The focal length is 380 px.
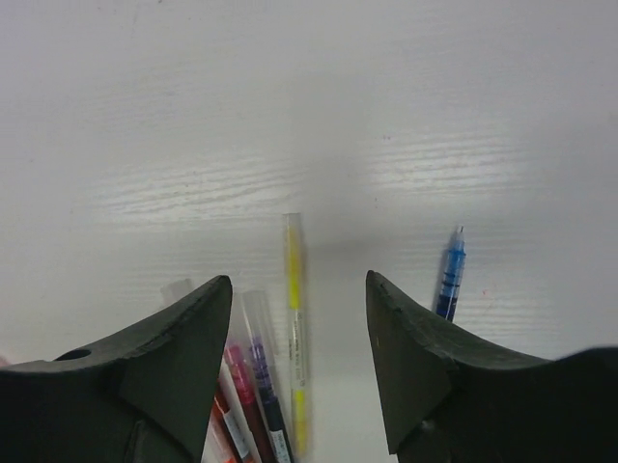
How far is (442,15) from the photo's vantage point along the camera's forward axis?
0.645ft

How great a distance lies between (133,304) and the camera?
0.229 m

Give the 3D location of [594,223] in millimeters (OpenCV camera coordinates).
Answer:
(152, -6, 201)

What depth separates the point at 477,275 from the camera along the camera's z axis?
210mm

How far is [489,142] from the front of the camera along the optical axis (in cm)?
20.1

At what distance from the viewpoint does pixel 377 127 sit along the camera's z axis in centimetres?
20.6

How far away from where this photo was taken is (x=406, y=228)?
0.210 metres

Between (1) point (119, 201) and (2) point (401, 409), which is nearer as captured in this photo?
(2) point (401, 409)

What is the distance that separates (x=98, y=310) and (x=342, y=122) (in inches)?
7.22

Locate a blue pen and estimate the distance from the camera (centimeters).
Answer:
(449, 278), 20.7 centimeters

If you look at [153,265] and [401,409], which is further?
[153,265]

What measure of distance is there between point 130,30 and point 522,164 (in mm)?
228

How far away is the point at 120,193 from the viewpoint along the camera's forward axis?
0.222m

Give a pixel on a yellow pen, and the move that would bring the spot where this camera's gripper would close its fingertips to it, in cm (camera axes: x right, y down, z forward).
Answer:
[294,290], offset (-0.4, 1.3, 6.8)

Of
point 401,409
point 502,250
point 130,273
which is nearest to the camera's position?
point 401,409

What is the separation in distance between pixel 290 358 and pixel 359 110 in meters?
0.146

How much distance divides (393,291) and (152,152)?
165 mm

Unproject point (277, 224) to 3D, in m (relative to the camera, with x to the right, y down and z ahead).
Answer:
(-0.019, -0.005, 0.216)

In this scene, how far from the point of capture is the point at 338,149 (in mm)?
209
